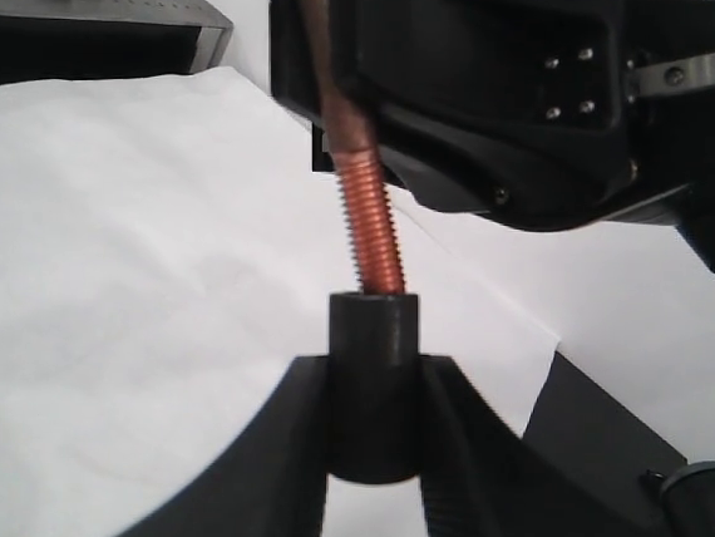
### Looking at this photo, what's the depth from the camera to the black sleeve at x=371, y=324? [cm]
It's roughly 10.9 cm from the lens.

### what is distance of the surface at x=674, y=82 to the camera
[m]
I'd estimate 0.129 m.

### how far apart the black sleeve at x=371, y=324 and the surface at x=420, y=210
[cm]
Around 66.6 cm, point to point.

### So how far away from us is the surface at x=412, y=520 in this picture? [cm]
45.3 cm, roughly.

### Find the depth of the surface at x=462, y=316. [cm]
Estimated at 67.5 cm.

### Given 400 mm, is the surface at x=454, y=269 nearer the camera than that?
No.

